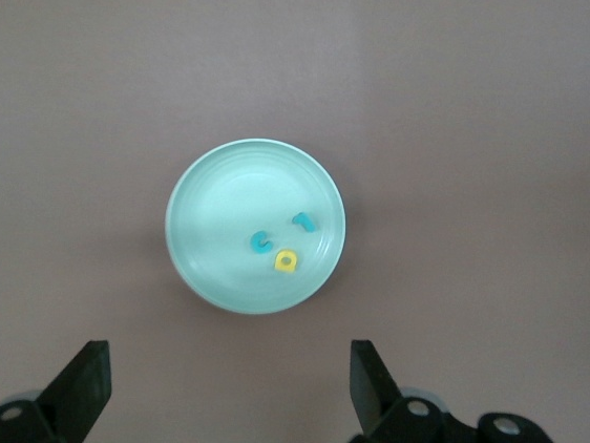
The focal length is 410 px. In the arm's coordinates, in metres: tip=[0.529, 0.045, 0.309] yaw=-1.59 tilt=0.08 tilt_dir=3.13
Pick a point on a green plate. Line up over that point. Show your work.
Green plate: pixel (217, 203)
Going straight down, the gripper lands at: (248, 204)
Offset right in the image: about -0.035 m
Offset up in the image: about 0.002 m
Image right, in the arm's axes = (cos(yaw), sin(yaw)) = (cos(-1.59), sin(-1.59)) = (-0.019, -1.000)
Image up, in the arm's axes = (-sin(yaw), cos(yaw)) = (1.000, -0.019)
Move = offset right * image right + offset up * image up = -0.035 * (-0.019, -1.000) + 0.002 * (1.000, -0.019) = (0.003, 0.035) m
Target = tip + move = (0.529, 0.045) + (0.003, 0.035) = (0.532, 0.080) m
Length of the move = sqrt(0.003^2 + 0.035^2) = 0.035 m
Lined up before moving (within 0.02 m)? 0.035 >= 0.02, so no
